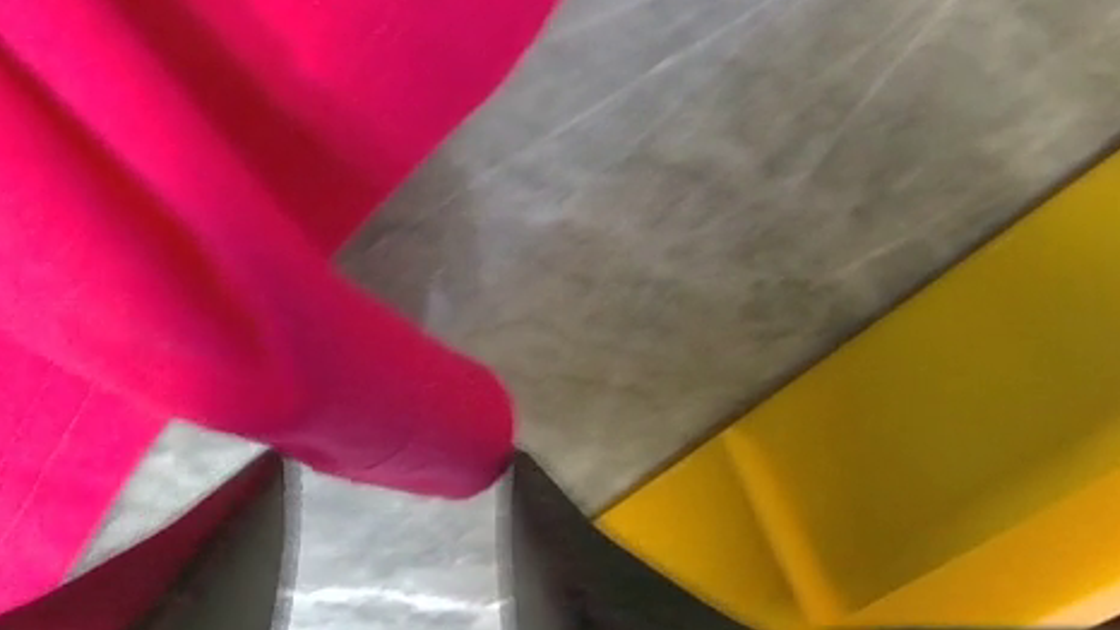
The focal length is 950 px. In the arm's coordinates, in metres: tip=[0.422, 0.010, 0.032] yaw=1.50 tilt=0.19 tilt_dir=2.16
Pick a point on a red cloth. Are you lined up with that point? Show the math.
Red cloth: pixel (37, 78)
Going straight down, the gripper lands at: (393, 468)
Offset right in the image ≈ -0.039 m
Offset up in the image ≈ 0.064 m
Image right, in the arm's axes = (cos(yaw), sin(yaw)) = (cos(1.50), sin(1.50)) = (0.071, 0.997)
Image up, in the arm's axes = (-sin(yaw), cos(yaw)) = (-0.997, 0.071)
Move = offset right * image right + offset up * image up = -0.039 * (0.071, 0.997) + 0.064 * (-0.997, 0.071) = (-0.067, -0.034) m
New position = tip + move = (0.422, 0.010) + (-0.067, -0.034) = (0.355, -0.024) m
Length of the move = sqrt((-0.067)^2 + (-0.034)^2) = 0.075 m
Lined up (within 0.02 m)? 0.075 >= 0.02, so no
